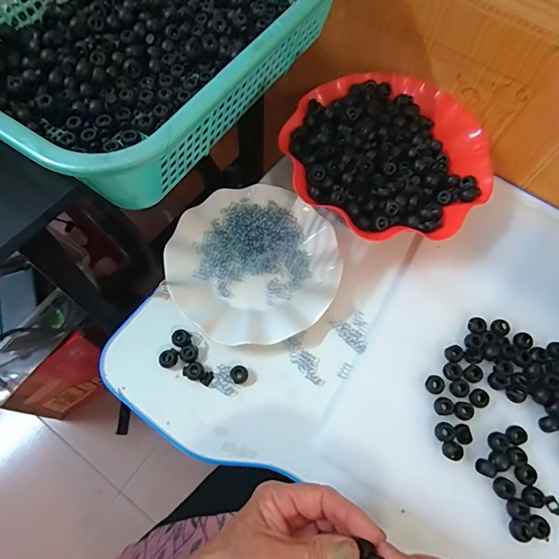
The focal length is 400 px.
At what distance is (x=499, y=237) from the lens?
46.3cm

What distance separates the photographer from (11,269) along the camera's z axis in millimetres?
737

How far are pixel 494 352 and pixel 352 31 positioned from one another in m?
0.415

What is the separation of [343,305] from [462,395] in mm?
144

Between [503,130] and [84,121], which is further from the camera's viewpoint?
[503,130]

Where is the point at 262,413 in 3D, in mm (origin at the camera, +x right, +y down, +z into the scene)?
(-16, 129, 386)

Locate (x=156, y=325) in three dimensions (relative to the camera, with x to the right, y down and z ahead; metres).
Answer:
(-0.127, 0.047, 0.413)

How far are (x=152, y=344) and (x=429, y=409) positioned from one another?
0.278 m

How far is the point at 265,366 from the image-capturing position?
405 millimetres

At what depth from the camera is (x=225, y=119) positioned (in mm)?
364

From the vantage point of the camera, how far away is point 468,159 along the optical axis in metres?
0.462

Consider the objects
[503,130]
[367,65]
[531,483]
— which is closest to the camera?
[531,483]

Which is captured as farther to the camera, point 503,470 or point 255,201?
point 255,201

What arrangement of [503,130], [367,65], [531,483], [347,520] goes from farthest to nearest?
[367,65]
[503,130]
[531,483]
[347,520]

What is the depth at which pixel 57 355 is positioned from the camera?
2.378 ft

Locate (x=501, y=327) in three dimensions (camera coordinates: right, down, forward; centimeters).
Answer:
(23.0, 5.0, 41.6)

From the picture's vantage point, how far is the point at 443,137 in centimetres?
48.7

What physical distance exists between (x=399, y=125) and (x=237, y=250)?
0.241 meters

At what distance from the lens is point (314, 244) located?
17.83 inches

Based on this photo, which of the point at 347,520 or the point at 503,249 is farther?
the point at 503,249

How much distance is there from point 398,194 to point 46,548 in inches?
48.59

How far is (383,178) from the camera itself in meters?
0.446

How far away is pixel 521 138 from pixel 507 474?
1.203 feet
